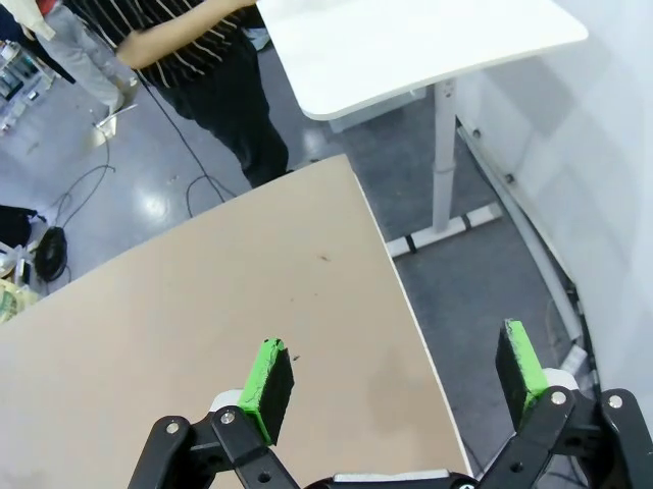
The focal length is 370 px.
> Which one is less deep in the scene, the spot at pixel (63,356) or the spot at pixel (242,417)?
The spot at pixel (242,417) is in front.
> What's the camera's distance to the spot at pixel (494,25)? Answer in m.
Somewhere near 0.601 metres.
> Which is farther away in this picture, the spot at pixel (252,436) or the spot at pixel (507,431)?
The more distant is the spot at pixel (507,431).
